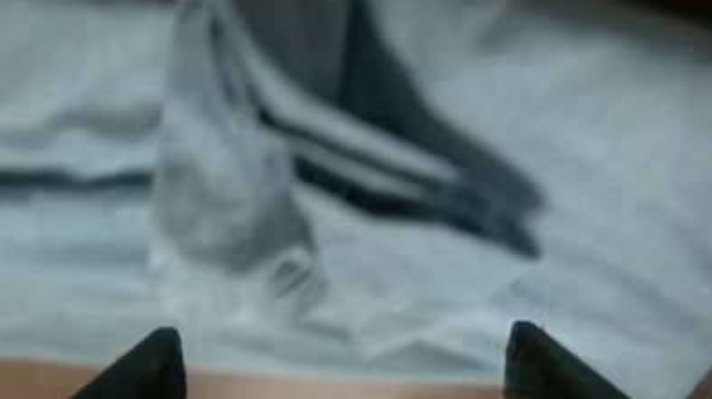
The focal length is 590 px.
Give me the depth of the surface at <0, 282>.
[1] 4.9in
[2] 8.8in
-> [2]
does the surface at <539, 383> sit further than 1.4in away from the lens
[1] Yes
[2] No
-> [1]
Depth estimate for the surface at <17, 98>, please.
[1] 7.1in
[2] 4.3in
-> [1]
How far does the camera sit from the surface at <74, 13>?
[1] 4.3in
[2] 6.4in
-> [2]
